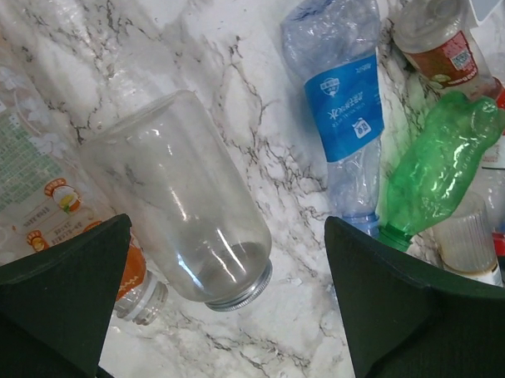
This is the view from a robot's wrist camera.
Input: An instruction says 'move ___ from the blue label at x=343, y=95 to reach the red label at x=448, y=66' in the camera's view. Which word would make it wrong, left or right?
Output: Left
Input: If only the right half of the picture were kept, would the blue label at x=343, y=95 be cropped out?
Output: No
Input: Cropping steadily from the right border, which object starts losing pixels first: the red label at x=448, y=66 or the orange juice bottle at x=36, y=198?
Output: The red label
Input: In the picture, is moving to the orange juice bottle at x=36, y=198 from the centre a move away from or towards the right edge?
Output: Away from
Input: Would the orange juice bottle at x=36, y=198 need a longer hook than the blue label at x=343, y=95 to pull it in to the camera?
Output: No
Input: If objects were handed over in order from the top of the image to the bottom, which of the red label at x=448, y=66 or the orange juice bottle at x=36, y=198 would be handed over first?
Output: The red label
